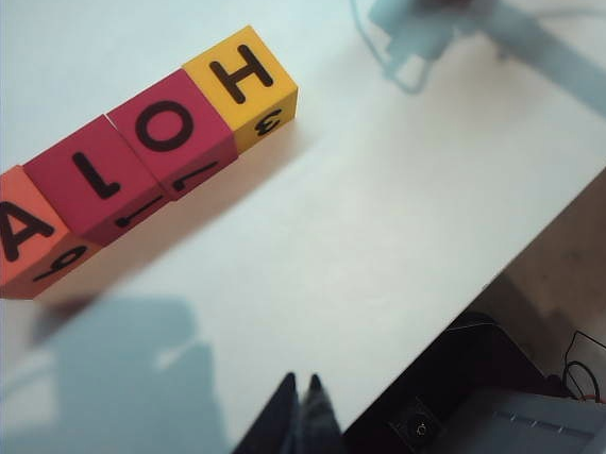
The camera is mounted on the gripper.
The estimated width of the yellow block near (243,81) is 1.8 inches.
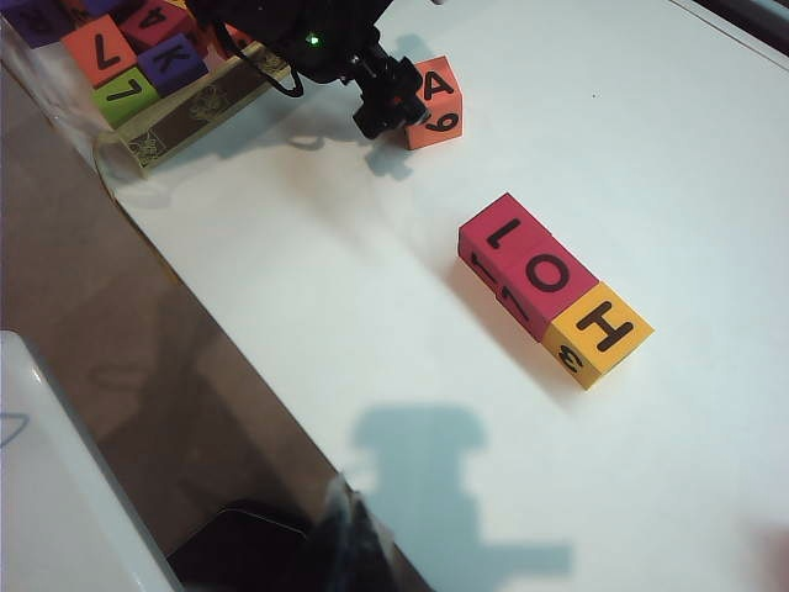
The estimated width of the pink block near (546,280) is 2.6 inches.
